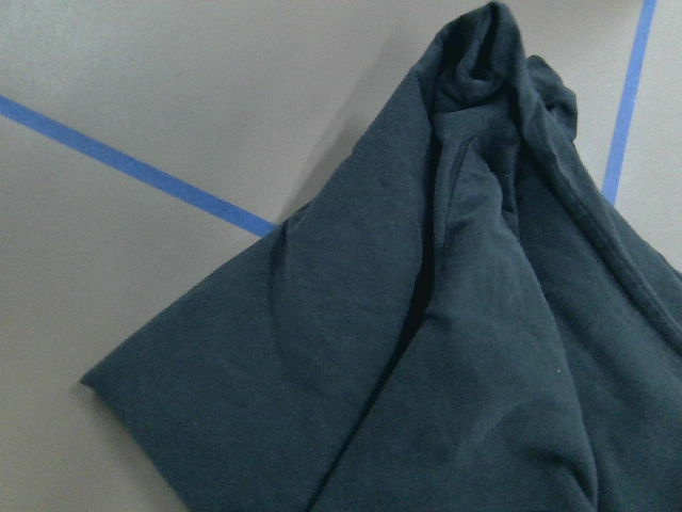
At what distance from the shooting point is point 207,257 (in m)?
0.248

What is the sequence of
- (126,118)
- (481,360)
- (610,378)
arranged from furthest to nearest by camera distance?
(126,118)
(610,378)
(481,360)

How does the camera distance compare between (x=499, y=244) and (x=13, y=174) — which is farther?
(x=13, y=174)

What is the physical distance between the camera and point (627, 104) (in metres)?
0.336

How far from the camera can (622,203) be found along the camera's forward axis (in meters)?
0.304

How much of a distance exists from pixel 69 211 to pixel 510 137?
219mm

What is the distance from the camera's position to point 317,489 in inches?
7.44

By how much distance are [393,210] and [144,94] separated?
16.1cm

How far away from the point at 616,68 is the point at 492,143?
0.182m

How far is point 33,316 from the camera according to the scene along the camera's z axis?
0.224 m

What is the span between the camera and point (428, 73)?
0.788ft

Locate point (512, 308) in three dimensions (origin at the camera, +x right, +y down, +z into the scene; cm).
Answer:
(7.0, 2.2, 20.3)

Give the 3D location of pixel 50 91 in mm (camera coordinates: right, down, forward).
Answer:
(-158, -89, 266)

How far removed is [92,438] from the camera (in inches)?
8.30

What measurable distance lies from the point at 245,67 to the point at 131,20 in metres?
0.073

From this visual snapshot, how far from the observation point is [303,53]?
0.305 metres

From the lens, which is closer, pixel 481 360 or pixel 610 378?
pixel 481 360

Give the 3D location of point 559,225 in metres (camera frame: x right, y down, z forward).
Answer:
(0.106, -0.014, 0.241)

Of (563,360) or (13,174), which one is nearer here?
(563,360)

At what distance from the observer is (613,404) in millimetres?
228

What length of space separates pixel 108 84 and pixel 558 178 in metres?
0.244

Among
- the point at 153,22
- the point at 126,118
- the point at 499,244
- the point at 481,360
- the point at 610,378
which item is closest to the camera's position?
the point at 481,360

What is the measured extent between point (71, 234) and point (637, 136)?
346 millimetres
